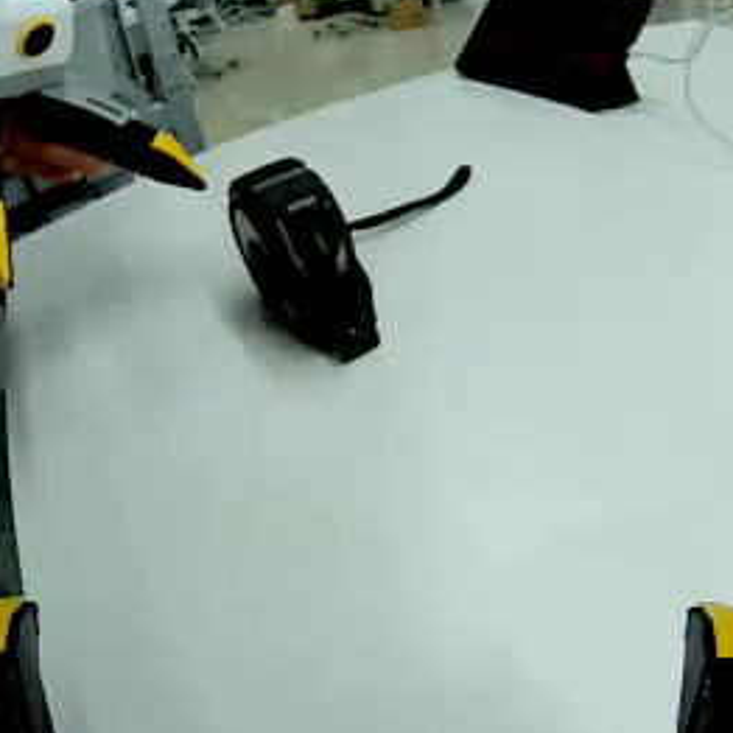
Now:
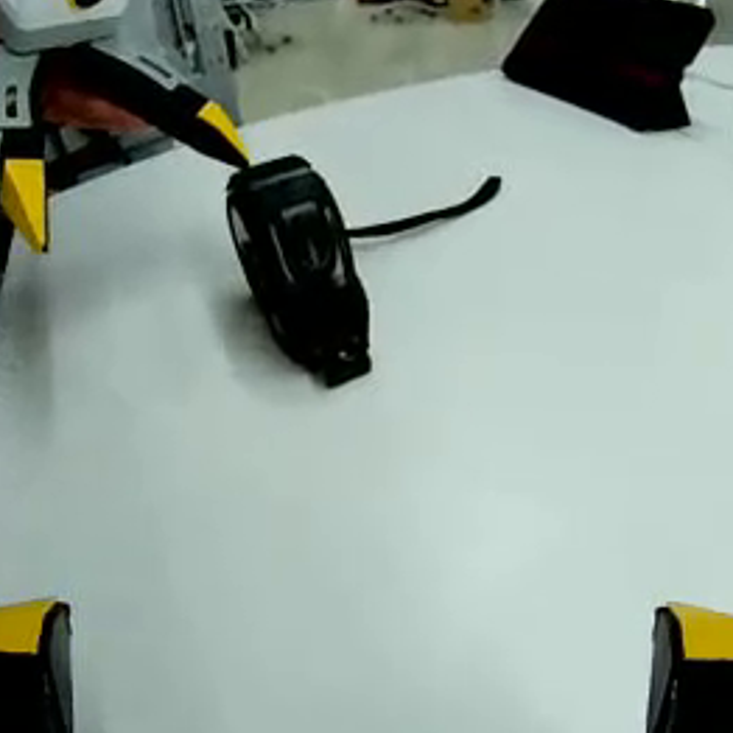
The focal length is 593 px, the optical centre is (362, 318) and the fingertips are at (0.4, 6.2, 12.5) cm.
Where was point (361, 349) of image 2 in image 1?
[370, 326]
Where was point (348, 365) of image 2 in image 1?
[359, 340]
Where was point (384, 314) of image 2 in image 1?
[383, 296]
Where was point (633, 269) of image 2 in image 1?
[603, 233]
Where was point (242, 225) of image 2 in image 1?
[248, 224]
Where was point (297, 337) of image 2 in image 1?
[308, 321]
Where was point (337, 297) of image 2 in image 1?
[341, 283]
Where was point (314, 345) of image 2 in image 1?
[325, 327]
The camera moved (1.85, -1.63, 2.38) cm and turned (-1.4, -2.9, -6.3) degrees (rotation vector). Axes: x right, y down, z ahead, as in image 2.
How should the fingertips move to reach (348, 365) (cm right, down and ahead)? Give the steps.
Same point in image 1: (359, 340)
Lens distortion: small
With the camera's turn undone = (359, 340) rotated by (1.4, 2.9, 6.3) degrees = (387, 327)
Parallax in x = 387 - 348 = 39 px
Pixels from centre = 387 - 362 = 25 px
Depth = (focal length * move right - pixels from centre * move ahead) / parallax = (593 * 1.85 - 25 * 2.38) / 39 = (1097.05 - 59.5) / 39 = 1037.55 / 39 = 26.6 cm
Right of the camera = (x - centre x) * depth / focal length = (348 - 362) * 26.6 / 593 = -0.6 cm
Down from the camera = (y - centre y) * depth / focal length = (365 - 318) * 26.6 / 593 = 2.1 cm
From the fingertips = (right, down, depth) - fingertips = (-0.6, 2.1, 26.6) - (0.4, 6.2, 12.5) = (-1.0, -4.1, 14.1) cm
If I closed now, would that point be between the fingertips? no
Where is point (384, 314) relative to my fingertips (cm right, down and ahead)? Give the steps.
Same point in image 1: (383, 296)
Lens distortion: small
With the camera's turn undone = (383, 296) rotated by (1.4, 2.9, 6.3) degrees = (416, 286)
Parallax in x = 416 - 384 = 32 px
Pixels from centre = 416 - 362 = 54 px
Depth = (focal length * move right - pixels from centre * move ahead) / parallax = (593 * 1.85 - 54 * 2.38) / 32 = (1097.05 - 128.52) / 32 = 968.53 / 32 = 30.3 cm
Right of the camera = (x - centre x) * depth / focal length = (384 - 362) * 30.3 / 593 = 1.1 cm
Down from the camera = (y - centre y) * depth / focal length = (314 - 318) * 30.3 / 593 = -0.2 cm
From the fingertips = (right, down, depth) - fingertips = (1.1, -0.2, 30.3) - (0.4, 6.2, 12.5) = (0.7, -6.4, 17.8) cm
If I closed now, would that point be between the fingertips? no
